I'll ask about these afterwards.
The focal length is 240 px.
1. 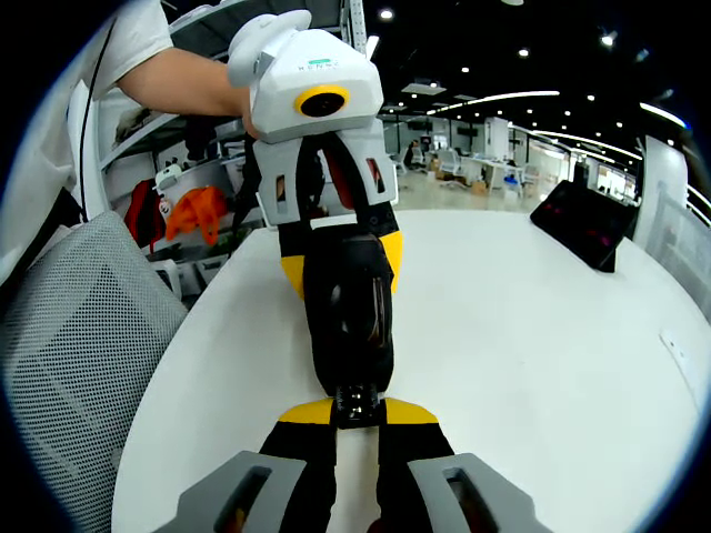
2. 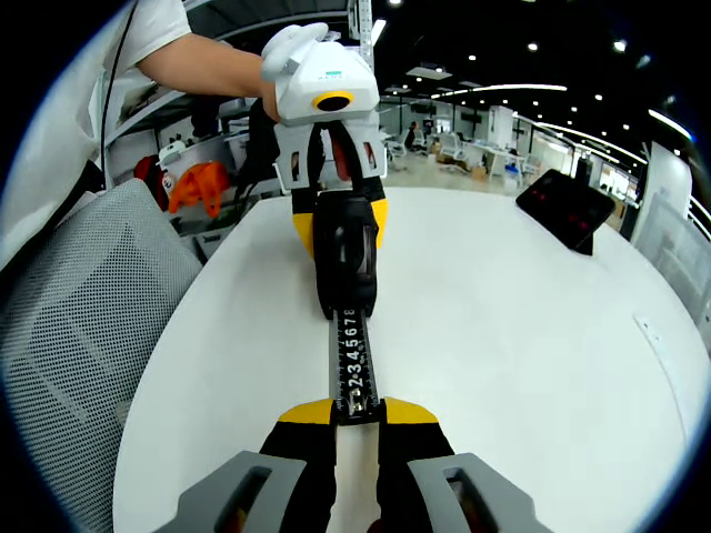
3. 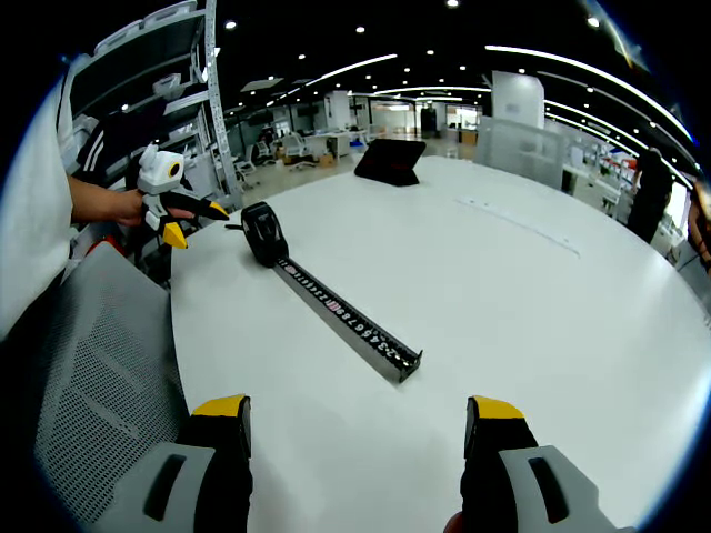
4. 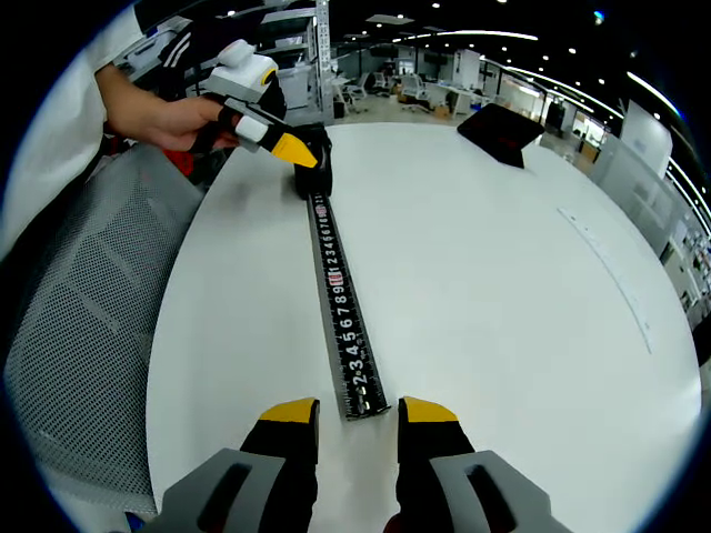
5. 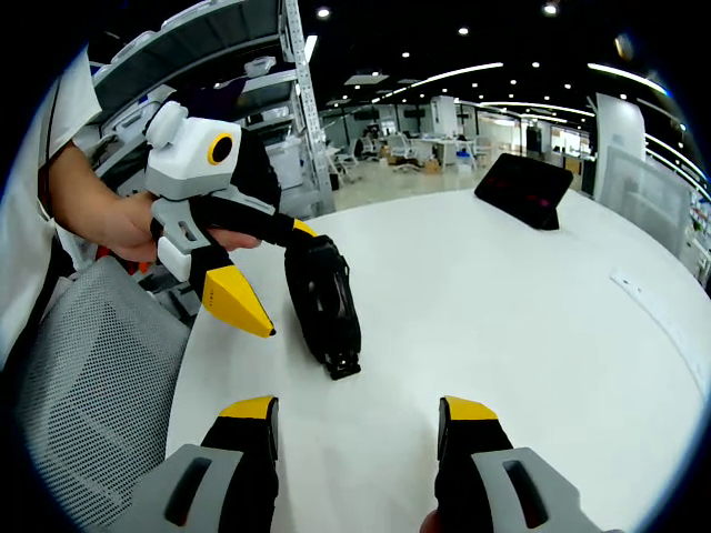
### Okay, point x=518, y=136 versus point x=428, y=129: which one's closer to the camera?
point x=518, y=136

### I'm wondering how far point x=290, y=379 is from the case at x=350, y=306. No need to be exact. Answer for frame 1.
8cm

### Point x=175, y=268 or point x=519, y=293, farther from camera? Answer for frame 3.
point x=175, y=268

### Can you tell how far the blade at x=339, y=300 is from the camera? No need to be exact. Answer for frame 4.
17cm

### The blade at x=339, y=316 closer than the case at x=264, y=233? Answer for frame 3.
yes

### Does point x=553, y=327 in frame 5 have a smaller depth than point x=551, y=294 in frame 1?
yes

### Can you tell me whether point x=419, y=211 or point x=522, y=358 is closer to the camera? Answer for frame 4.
point x=522, y=358

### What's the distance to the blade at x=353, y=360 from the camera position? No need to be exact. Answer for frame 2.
13cm

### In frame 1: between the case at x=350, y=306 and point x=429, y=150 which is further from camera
point x=429, y=150

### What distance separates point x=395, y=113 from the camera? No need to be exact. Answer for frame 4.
318cm

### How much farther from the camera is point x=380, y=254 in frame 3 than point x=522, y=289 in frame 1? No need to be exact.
10cm

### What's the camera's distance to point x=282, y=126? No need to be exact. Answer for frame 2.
16cm

